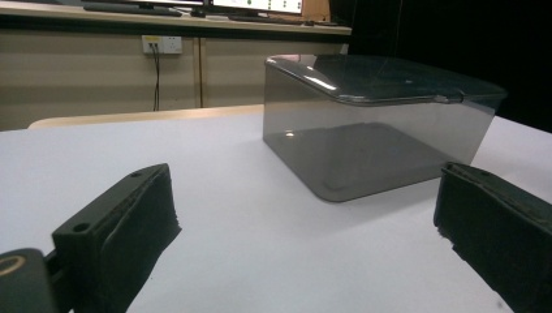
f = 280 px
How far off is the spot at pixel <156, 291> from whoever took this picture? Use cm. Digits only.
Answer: 17.3
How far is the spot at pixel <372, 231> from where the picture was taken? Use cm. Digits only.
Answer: 23.7
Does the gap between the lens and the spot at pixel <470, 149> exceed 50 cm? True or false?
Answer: false
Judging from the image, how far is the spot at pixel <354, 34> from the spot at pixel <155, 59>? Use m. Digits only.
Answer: 0.956
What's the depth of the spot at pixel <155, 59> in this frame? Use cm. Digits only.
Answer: 130.0
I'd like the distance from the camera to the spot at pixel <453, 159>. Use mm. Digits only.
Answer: 320
